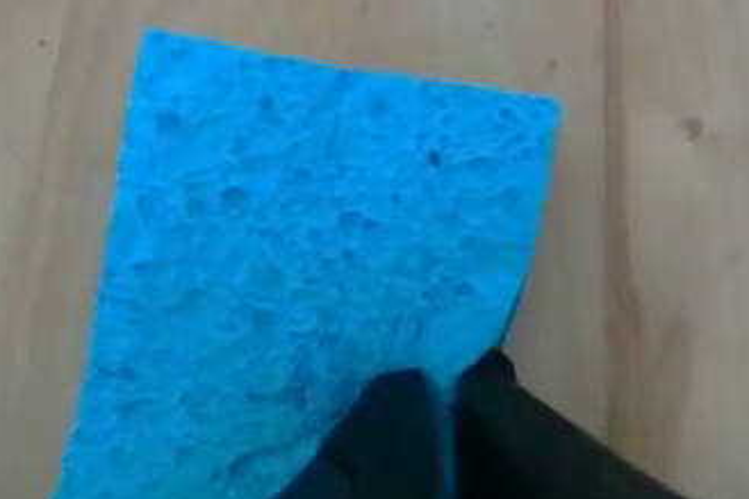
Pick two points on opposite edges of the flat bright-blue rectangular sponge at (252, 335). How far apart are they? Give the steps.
Actual size ≈ 4.7 cm
Edge pixels: (95, 308), (460, 371)
Apparent size = √((460 - 95)² + (371 - 308)²) = 370 px
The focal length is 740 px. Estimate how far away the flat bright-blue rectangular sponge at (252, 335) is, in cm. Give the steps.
Depth = focal length × actual size / apparent size = 740 × 4.7 / 370 = 9.4 cm
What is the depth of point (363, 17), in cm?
10.5
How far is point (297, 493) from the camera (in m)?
0.067
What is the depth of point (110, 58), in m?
0.104
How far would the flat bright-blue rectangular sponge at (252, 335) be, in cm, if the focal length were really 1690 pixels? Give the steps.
Depth = focal length × actual size / apparent size = 1690 × 4.7 / 370 = 21.5 cm
